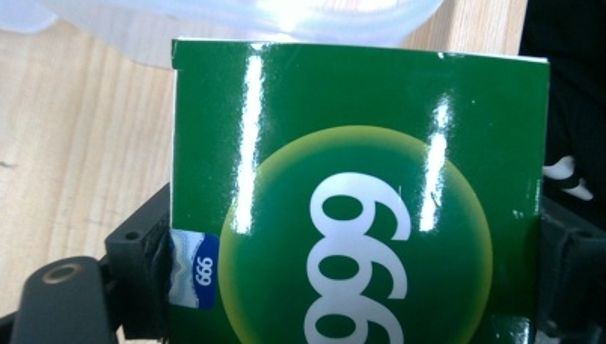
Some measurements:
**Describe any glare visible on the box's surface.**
Bright white streaks of reflected light run down the glossy surface.

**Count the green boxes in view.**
There is one green box.

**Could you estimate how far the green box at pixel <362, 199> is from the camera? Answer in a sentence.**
From where the picture was taken, the green box at pixel <362, 199> is about 2.7 inches away.

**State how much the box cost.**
Can't tell from the photo.

